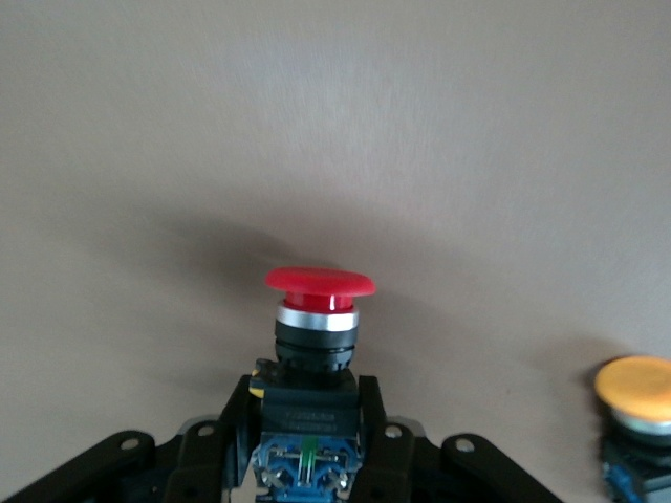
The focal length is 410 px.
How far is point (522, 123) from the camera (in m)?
0.172
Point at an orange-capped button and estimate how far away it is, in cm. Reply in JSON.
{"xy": [634, 383], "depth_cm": 18.0}
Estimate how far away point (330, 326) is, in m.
0.140
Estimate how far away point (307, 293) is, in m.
0.140
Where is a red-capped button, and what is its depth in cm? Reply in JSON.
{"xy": [316, 288], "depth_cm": 13.9}
